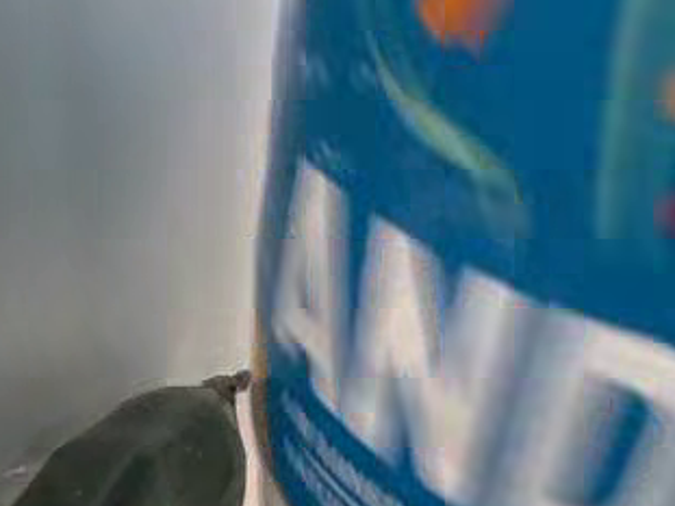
What depth would a depth sensor at the camera report for the surface at 508,448?
6.3 centimeters
What depth would a depth sensor at the camera report for the surface at 103,439?
7.6 centimeters
What depth would a depth sensor at the camera report for the surface at 485,474?
6.4 centimeters
